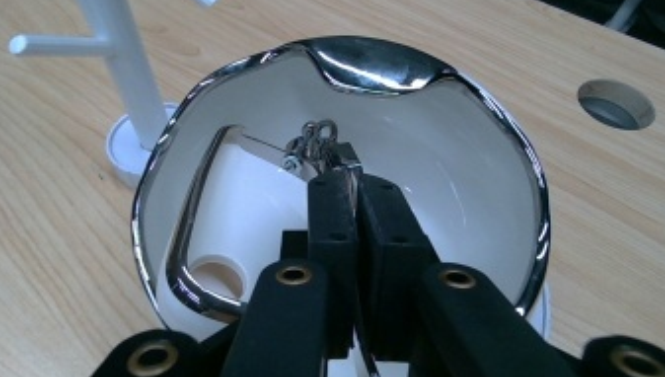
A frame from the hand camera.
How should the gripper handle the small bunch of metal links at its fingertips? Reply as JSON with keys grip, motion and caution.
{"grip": "pinch firmly so the links don't slip out", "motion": "lift slowly and straight up before moving sideways", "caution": "keep loose links from snagging on nearby edges"}
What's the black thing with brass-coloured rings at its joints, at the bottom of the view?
The gripper's jaws and linkage.
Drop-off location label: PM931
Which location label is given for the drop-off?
PM931
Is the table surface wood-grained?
Yes, light wood grain.
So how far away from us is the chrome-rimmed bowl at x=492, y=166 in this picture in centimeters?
14.5cm.
